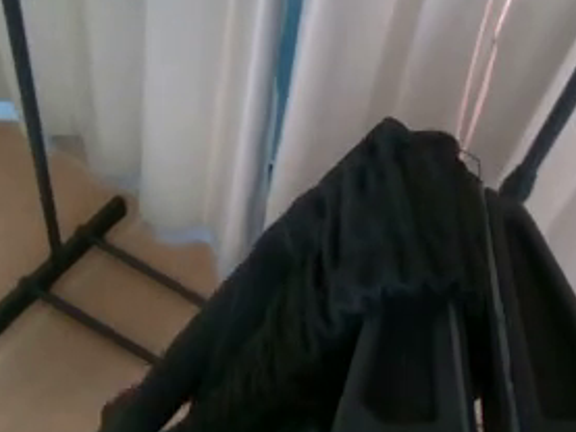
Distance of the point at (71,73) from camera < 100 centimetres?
no
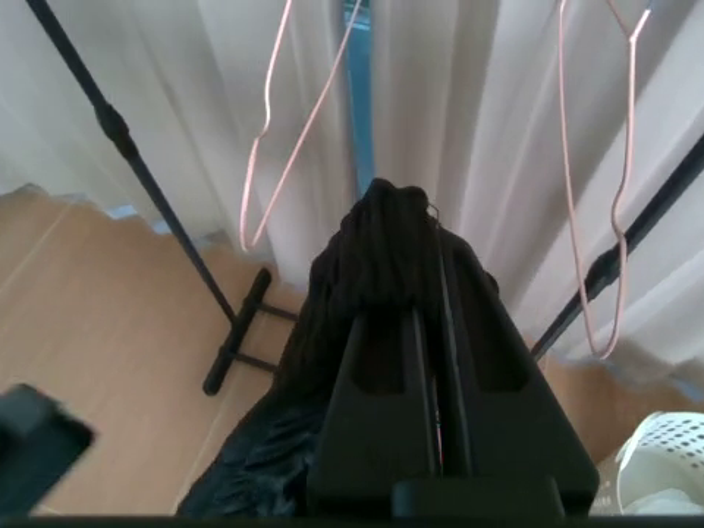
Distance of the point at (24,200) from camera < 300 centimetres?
yes
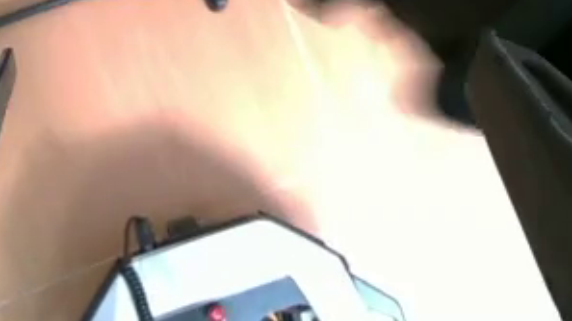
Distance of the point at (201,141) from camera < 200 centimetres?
yes
